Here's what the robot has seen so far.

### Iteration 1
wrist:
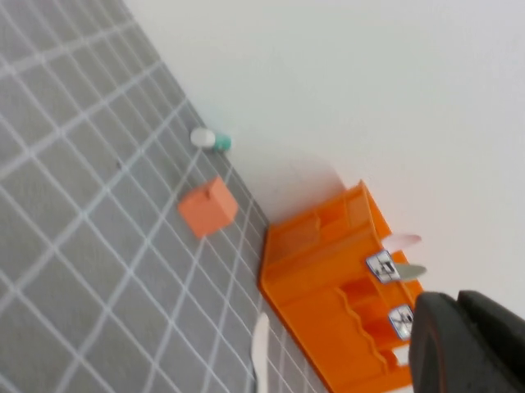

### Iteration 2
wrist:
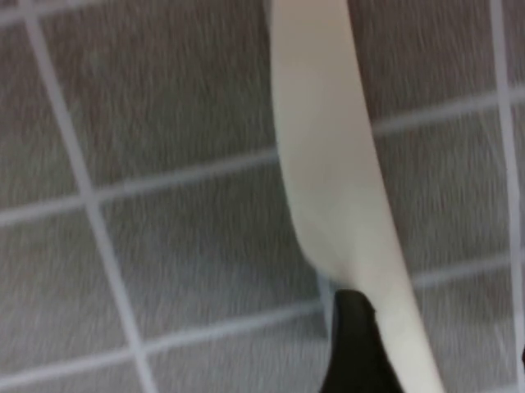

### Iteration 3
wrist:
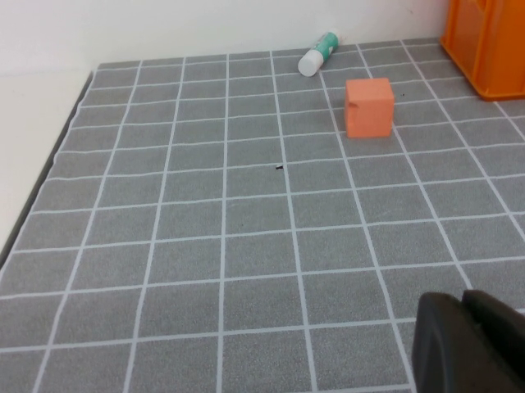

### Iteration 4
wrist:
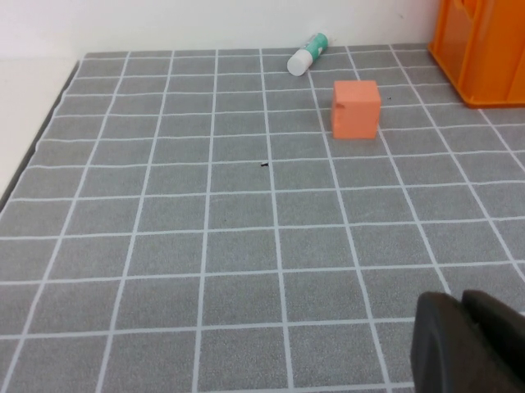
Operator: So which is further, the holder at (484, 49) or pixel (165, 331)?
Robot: the holder at (484, 49)
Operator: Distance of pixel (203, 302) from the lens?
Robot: 0.299m
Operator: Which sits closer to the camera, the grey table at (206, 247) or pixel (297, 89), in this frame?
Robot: the grey table at (206, 247)
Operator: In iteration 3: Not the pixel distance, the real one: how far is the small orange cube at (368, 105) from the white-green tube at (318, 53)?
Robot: 0.148m
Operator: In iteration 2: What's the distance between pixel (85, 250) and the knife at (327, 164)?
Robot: 0.065m
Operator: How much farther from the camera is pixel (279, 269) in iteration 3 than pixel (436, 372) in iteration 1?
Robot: 0.225m
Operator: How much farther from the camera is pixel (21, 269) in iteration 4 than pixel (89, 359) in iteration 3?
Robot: 0.044m
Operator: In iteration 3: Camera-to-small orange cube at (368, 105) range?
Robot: 0.413m
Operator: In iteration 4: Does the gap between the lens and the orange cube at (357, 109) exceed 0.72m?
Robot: no
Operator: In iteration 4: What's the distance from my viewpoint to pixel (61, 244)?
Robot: 0.341m
